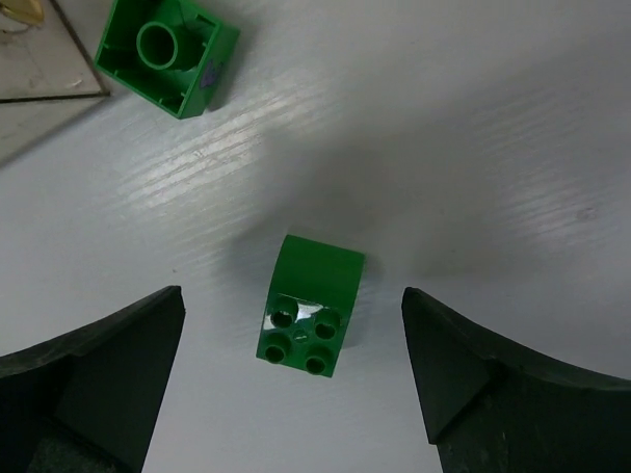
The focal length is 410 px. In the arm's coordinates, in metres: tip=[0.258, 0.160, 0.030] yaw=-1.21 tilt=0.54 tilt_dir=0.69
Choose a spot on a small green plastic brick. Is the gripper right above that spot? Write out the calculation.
Small green plastic brick: at (315, 281)
Going straight down, the gripper lands at: (292, 298)
Offset right in the picture: about 0.008 m
Offset up in the picture: about 0.005 m
Picture right, in the arm's axes = (cos(yaw), sin(yaw)) = (cos(-1.21), sin(-1.21)) = (0.353, -0.936)
Picture up, in the arm's axes = (-sin(yaw), cos(yaw)) = (0.936, 0.353)
Move = offset right * picture right + offset up * picture up = 0.008 * (0.353, -0.936) + 0.005 * (0.936, 0.353) = (0.008, -0.006) m
Target = tip + move = (0.258, 0.160) + (0.008, -0.006) = (0.266, 0.154) m
Distance to move = sqrt(0.008^2 + (-0.006)^2) = 0.010 m
Lined up (within 0.02 m)? 0.010 < 0.02, so yes
